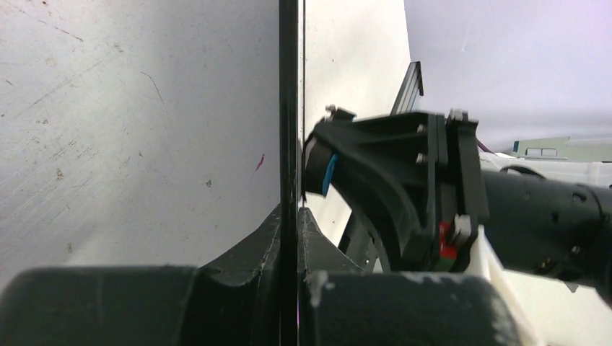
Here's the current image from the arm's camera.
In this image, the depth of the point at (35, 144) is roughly 127 millimetres.
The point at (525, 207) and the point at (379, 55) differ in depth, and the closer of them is the point at (525, 207).
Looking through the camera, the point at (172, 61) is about 179 millimetres away.
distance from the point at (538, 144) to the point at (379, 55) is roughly 569 millimetres
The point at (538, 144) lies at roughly 791 millimetres from the camera.
